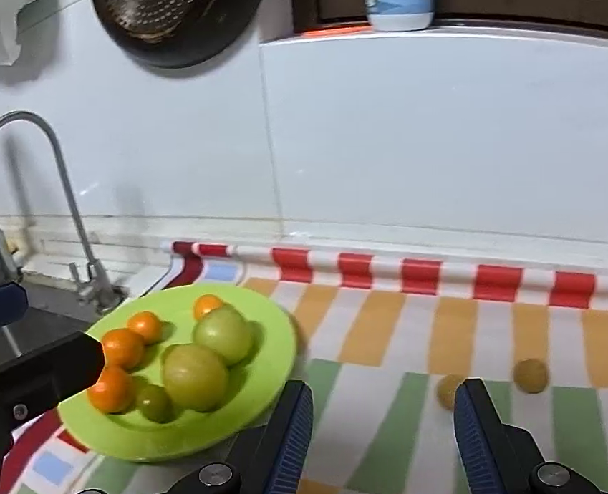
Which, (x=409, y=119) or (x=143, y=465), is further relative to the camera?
(x=409, y=119)

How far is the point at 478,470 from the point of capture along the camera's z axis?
3.27 inches

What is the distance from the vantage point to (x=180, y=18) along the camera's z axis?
36.3 centimetres

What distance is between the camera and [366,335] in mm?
379

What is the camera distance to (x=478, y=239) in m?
0.40

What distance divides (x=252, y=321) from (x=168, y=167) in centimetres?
22.3

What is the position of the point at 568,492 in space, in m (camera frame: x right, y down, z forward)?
(0.046, 0.044, 0.060)

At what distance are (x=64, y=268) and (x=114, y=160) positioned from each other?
0.20 metres

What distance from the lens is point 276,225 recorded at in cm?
48.0

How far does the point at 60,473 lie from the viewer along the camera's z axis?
10.66 inches

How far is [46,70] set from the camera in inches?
19.97

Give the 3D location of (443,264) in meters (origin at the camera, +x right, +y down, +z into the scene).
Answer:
(0.129, 0.016, 0.395)

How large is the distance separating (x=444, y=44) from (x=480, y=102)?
6.0cm

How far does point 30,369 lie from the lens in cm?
10.9

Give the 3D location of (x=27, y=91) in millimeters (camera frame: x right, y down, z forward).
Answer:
(-425, -232, 541)

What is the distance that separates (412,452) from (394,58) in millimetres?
312

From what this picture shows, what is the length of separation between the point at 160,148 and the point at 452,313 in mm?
370

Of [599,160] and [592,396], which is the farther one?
[599,160]

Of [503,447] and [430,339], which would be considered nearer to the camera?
[503,447]

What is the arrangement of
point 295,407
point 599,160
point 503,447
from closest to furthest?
1. point 503,447
2. point 295,407
3. point 599,160

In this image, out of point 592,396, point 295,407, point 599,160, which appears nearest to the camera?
point 295,407

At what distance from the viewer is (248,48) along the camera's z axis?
1.299ft

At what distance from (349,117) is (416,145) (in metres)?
0.07
